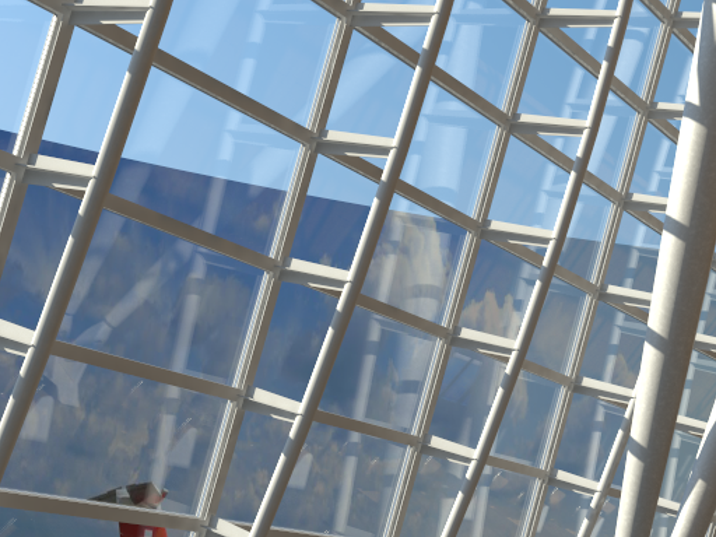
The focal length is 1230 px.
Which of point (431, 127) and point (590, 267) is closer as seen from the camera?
point (431, 127)

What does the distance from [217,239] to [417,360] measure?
317 centimetres

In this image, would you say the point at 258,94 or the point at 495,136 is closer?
the point at 258,94

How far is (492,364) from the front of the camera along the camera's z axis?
43.3 feet

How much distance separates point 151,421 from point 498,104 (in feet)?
16.8

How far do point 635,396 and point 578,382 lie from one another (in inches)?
30.1

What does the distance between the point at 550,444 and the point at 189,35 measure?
7.26 m

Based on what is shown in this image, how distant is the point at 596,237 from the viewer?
47.5 feet

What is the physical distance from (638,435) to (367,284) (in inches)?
136

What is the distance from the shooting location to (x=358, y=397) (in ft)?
37.7

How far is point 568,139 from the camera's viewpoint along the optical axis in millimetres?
13677

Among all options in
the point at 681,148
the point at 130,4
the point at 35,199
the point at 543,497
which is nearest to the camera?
the point at 130,4

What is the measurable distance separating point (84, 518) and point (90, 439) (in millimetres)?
610

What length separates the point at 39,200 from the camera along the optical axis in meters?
8.43

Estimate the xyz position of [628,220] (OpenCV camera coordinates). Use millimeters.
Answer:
(3244, -569, 15035)

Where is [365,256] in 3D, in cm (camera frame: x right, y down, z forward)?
(6, -9, 975)

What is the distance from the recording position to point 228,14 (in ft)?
31.3

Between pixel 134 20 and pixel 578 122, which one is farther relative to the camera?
pixel 578 122

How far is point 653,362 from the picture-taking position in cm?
1257

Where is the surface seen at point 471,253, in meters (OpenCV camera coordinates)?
(1.14, -0.14, 12.44)

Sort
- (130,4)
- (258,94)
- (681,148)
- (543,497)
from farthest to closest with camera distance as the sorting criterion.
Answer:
(543,497) → (681,148) → (258,94) → (130,4)

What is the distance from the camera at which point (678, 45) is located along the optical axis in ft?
50.3

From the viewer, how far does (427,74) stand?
9.87 metres
